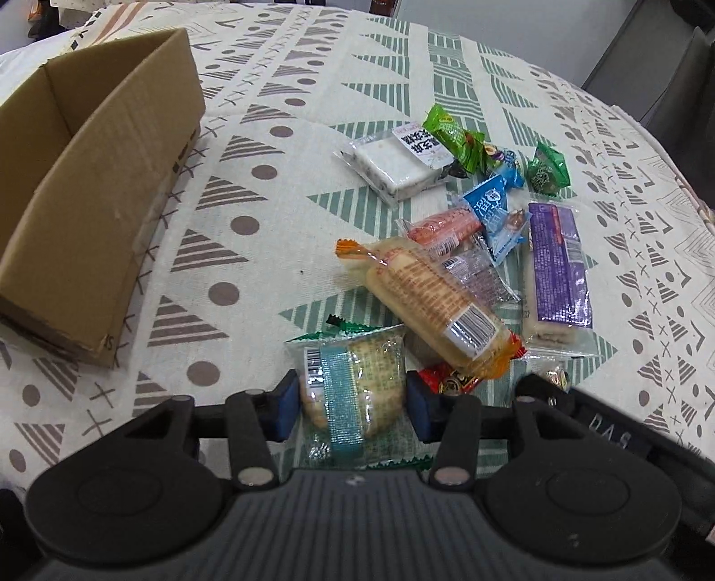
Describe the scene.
A black gripper is holding or closing around a round snack in clear packaging with a teal stripe. Other wrapped snacks and sweets are piled on a patterned cloth, and a box stands at the left.
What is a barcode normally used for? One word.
Scanning
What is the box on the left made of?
It seems to be made of brown cardboard.
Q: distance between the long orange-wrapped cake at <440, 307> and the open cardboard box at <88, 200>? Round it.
17 cm
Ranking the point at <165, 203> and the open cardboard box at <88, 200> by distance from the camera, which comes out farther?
the point at <165, 203>
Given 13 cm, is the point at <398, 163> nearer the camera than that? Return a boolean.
false
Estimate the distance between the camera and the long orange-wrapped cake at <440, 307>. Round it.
15 cm
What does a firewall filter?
Network traffic
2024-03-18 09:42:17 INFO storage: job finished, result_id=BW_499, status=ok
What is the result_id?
BW_499
